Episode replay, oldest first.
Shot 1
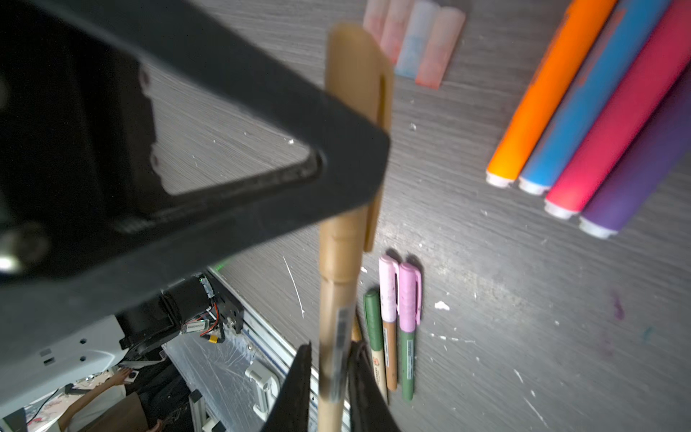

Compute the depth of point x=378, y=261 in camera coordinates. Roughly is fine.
Somewhere near 22 cm.
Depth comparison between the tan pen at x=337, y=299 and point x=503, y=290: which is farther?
Point x=503, y=290 is further away.
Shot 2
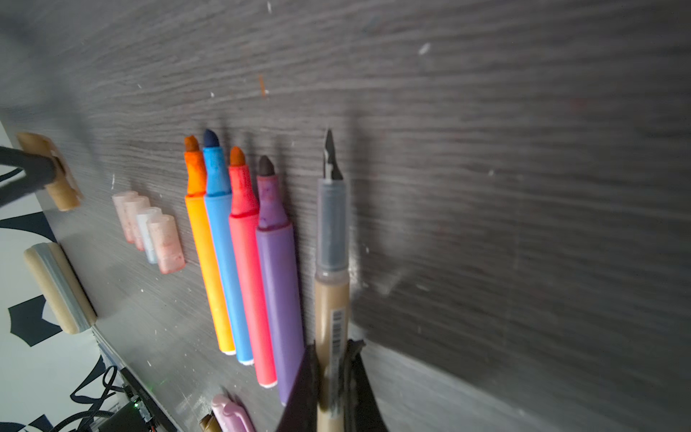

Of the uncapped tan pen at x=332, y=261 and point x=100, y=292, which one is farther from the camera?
The farther one is point x=100, y=292.
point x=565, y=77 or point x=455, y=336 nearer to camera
Closer: point x=565, y=77
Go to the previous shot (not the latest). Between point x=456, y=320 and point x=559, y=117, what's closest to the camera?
Point x=559, y=117, by the look of it.
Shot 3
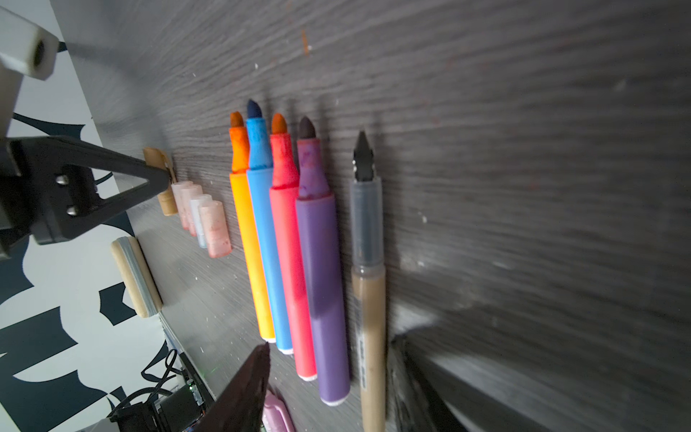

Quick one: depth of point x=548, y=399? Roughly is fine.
It's about 6 cm away.
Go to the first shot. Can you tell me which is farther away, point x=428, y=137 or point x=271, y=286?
Point x=271, y=286 is the farther one.
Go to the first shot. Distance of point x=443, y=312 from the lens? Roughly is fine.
It's roughly 20 cm from the lens.
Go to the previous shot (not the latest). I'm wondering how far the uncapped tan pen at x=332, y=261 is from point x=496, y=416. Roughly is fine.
7 cm or so.
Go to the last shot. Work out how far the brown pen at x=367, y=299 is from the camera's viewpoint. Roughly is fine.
Its depth is about 8 cm.
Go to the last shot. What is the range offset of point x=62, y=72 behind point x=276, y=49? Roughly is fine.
It's 39 cm farther away.
